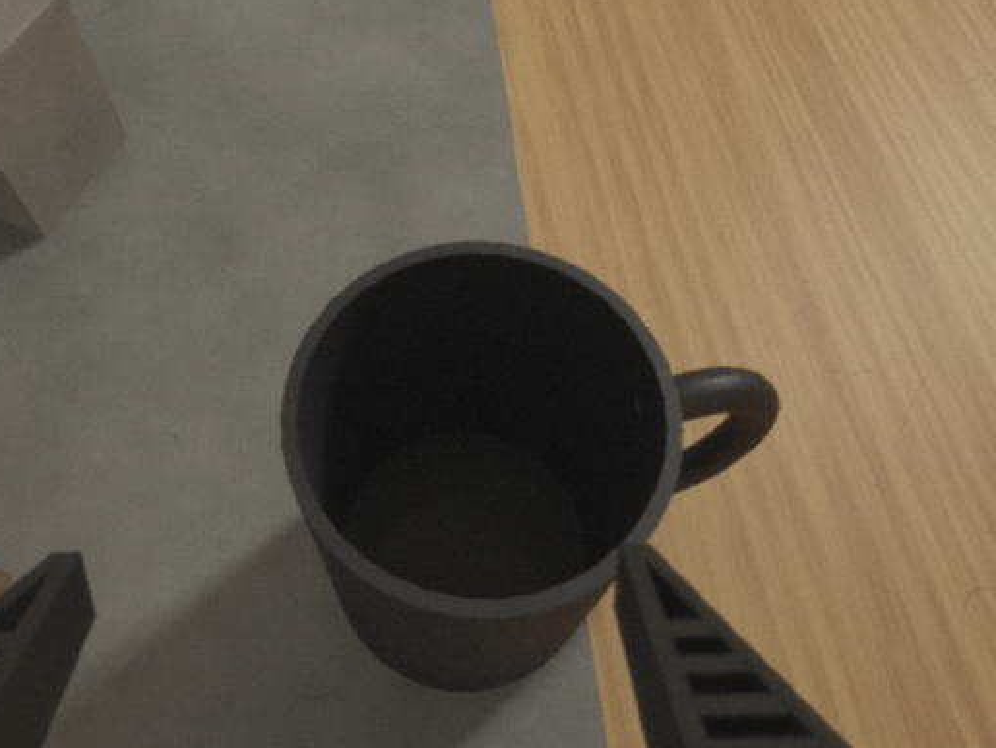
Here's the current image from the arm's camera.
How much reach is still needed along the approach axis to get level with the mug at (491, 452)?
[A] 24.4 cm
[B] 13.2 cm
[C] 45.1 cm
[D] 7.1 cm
B

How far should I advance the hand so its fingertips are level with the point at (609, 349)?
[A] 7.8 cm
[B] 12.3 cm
A

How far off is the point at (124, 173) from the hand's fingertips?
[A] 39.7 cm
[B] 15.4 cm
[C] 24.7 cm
C

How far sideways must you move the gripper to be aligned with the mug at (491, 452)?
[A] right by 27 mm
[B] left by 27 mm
A

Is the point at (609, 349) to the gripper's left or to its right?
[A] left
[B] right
B

